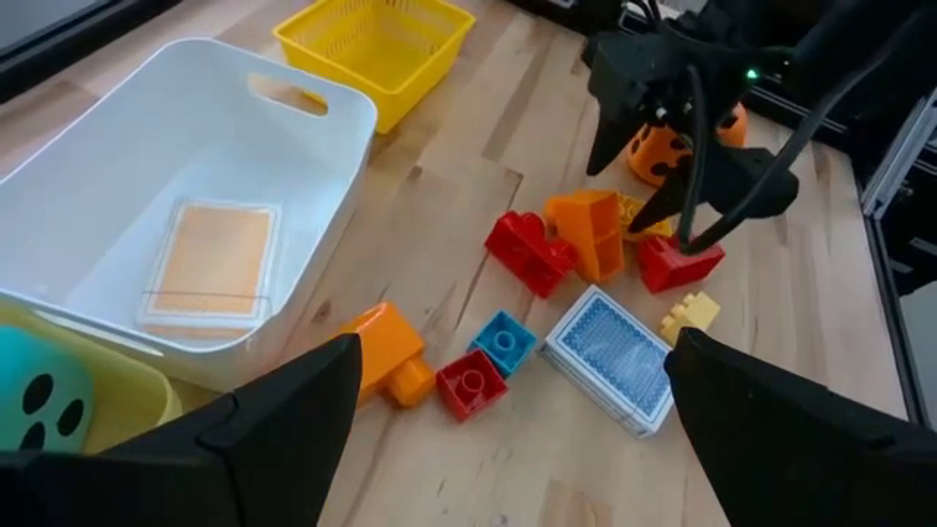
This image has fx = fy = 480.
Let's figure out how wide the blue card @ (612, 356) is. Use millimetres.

91

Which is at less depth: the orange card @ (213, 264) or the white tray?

orange card

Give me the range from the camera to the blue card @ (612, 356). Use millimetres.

321

